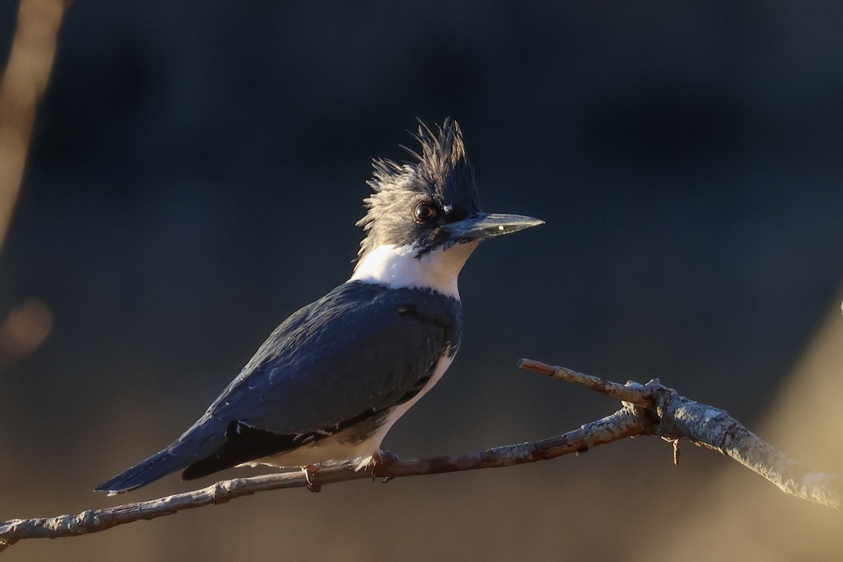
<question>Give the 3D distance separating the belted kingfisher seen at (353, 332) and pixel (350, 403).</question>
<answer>Approximately 3.9 cm</answer>
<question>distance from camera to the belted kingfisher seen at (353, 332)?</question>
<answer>Approximately 66.5 cm</answer>
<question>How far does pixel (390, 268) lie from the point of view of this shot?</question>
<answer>Approximately 71.6 cm</answer>
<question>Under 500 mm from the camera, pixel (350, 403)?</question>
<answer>No</answer>
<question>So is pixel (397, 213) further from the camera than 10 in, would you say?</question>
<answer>Yes</answer>
